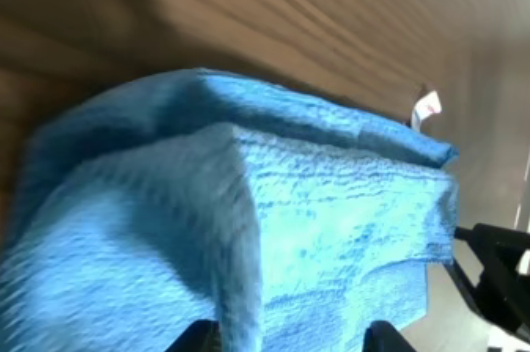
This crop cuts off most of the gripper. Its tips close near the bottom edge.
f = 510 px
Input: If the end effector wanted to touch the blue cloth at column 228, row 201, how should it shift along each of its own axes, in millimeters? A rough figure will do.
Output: 12 to the left; 13 up; 31 forward
